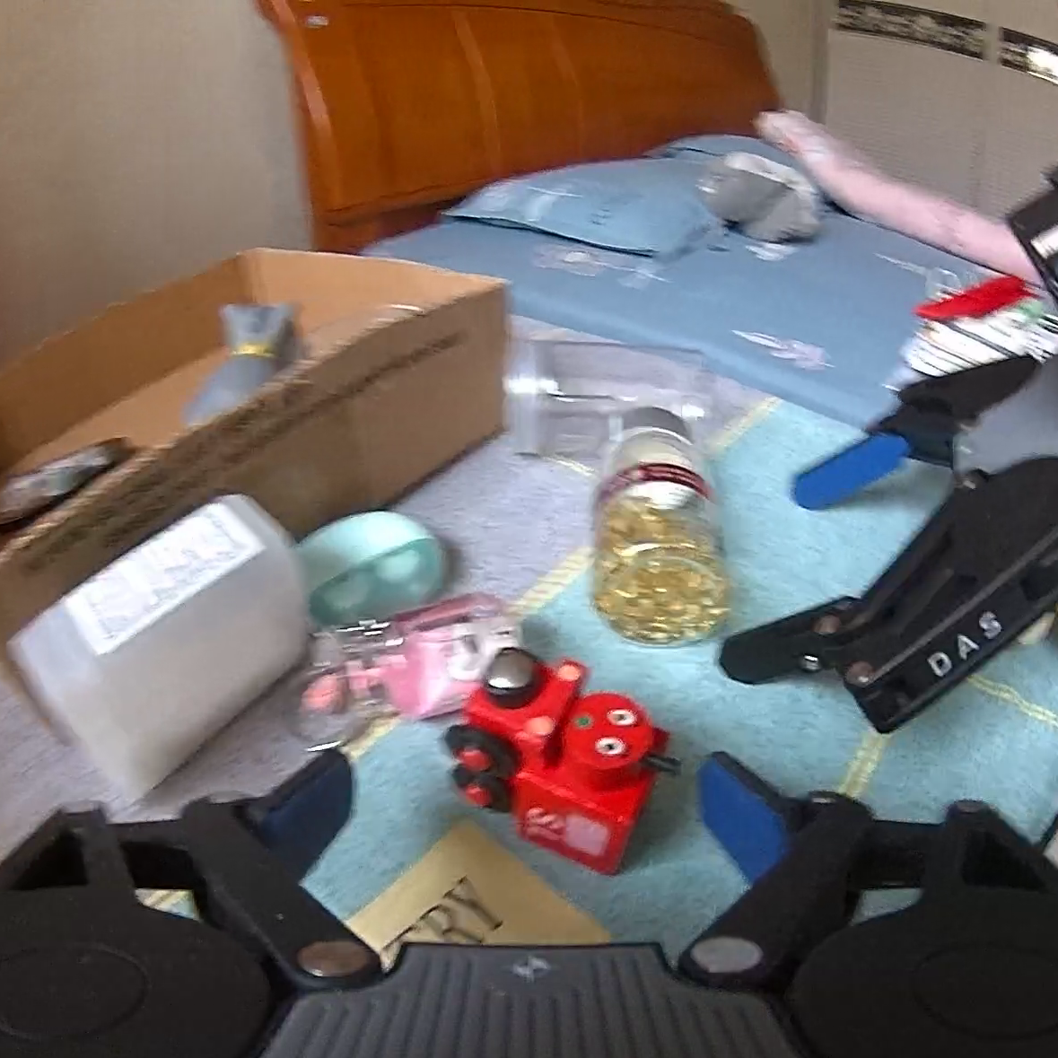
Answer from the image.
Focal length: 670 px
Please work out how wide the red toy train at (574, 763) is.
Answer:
roughly 46 millimetres
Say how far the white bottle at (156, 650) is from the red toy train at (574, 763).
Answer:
roughly 111 millimetres
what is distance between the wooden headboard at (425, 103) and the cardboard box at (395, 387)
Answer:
roughly 1061 millimetres
